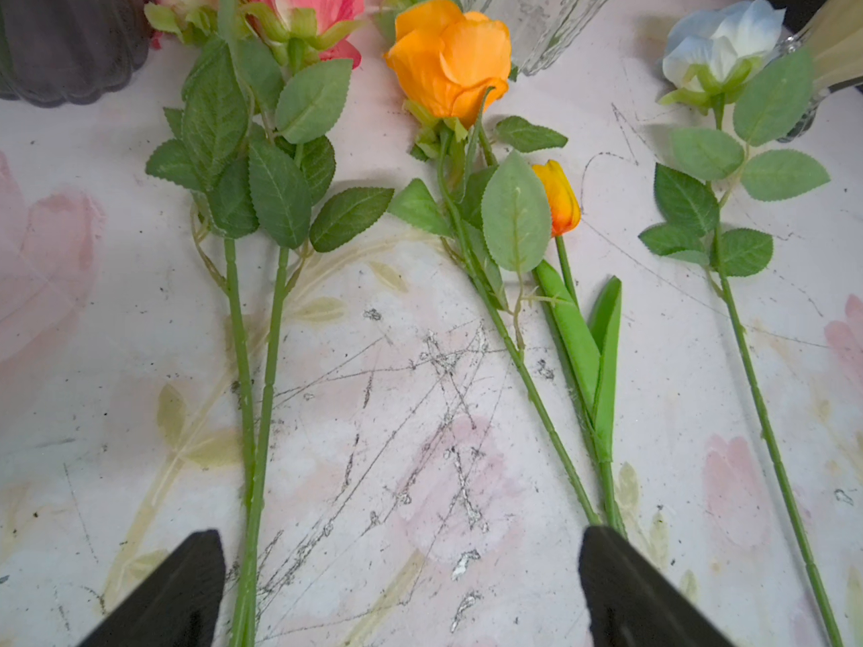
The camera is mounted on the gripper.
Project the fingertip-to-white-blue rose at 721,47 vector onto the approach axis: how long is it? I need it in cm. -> Roughly 30.7 cm
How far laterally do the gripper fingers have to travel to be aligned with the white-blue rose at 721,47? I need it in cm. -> 23.2 cm to the right
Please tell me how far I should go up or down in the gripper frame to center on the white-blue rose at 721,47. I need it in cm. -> 9.3 cm up
